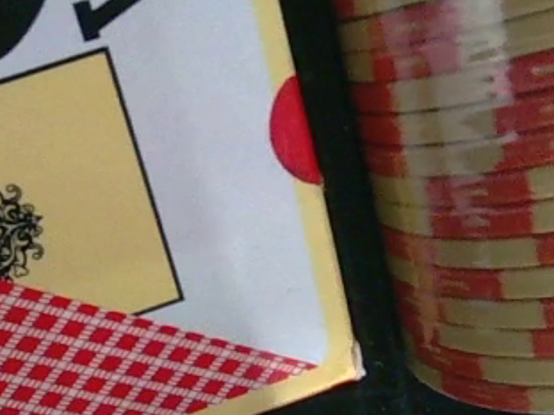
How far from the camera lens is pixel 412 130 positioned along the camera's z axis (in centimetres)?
7.5

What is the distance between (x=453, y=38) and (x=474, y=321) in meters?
0.029

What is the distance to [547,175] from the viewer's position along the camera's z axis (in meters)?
0.069

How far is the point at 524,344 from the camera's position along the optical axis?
0.243 ft

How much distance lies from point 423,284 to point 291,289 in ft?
0.048

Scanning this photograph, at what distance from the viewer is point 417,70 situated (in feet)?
0.236

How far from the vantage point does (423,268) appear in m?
0.079

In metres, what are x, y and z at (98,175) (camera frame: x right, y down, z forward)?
(-0.018, -0.003, 0.069)

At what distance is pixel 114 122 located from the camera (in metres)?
0.068

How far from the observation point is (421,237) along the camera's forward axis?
0.256 ft

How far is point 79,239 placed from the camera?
0.229 ft

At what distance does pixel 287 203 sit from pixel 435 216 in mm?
15

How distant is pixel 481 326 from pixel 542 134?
0.021 metres

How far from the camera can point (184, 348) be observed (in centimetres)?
7.7

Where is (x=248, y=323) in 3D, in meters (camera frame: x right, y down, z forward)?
(-0.003, 0.013, 0.078)

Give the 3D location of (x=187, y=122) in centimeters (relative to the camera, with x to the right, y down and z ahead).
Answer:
(-0.9, -0.9, 7.0)
